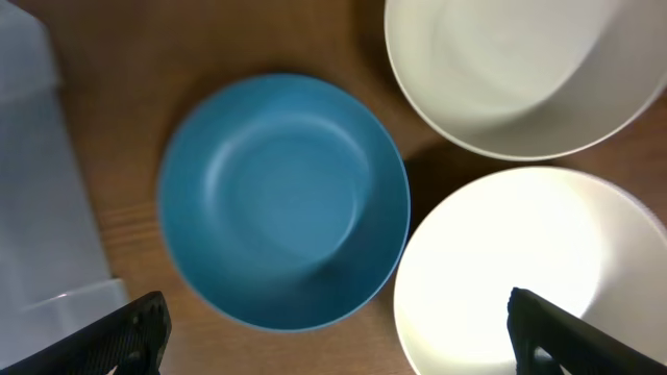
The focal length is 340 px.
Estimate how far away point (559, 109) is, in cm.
28.2
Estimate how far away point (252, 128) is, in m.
0.303
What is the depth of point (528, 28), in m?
0.281
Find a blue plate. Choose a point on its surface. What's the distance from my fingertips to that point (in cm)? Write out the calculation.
Where the fingertips would meet: at (329, 311), depth ≈ 9.5 cm
Blue plate: at (283, 198), depth ≈ 31.2 cm
Forward = object depth - fingertip depth = 31.2 - 9.5 = 21.7 cm
Right of the fingertips ≈ -4.3 cm
Down from the fingertips ≈ -2.4 cm
Total distance = √(forward² + right² + down²) = √(21.7² + (-4.3)² + (-2.4)²) = 22.3 cm
